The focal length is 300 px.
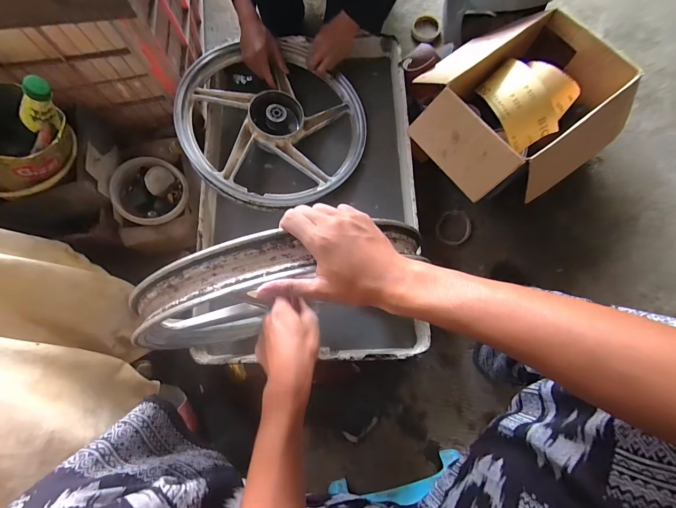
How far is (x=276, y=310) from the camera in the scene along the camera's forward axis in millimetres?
386

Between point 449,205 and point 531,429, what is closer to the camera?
point 531,429

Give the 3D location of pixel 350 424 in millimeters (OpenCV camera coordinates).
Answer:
(27, 376, 667)

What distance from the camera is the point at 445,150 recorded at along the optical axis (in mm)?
651

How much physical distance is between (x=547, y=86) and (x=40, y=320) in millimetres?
1023

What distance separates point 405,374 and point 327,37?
807mm

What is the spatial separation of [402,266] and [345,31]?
0.68 metres

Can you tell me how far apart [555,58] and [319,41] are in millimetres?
559

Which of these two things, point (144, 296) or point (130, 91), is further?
point (130, 91)

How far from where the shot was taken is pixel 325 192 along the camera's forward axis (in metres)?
0.71

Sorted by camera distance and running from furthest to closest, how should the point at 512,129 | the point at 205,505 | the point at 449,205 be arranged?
the point at 449,205 → the point at 512,129 → the point at 205,505

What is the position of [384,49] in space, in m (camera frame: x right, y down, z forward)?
(0.121, -0.537, 0.794)

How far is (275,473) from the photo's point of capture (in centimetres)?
29.7

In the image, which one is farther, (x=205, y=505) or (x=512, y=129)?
(x=512, y=129)

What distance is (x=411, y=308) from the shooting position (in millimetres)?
260

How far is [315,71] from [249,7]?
0.657 ft

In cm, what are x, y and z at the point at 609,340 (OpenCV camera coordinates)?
(16.8, 5.4, 18.7)

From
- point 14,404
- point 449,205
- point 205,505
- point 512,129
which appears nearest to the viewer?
point 205,505

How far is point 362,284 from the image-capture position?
0.27 m

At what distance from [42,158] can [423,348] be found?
0.79 metres

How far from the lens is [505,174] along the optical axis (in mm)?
608

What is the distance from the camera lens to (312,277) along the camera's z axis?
0.29 m

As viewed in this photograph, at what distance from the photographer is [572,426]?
0.922 feet
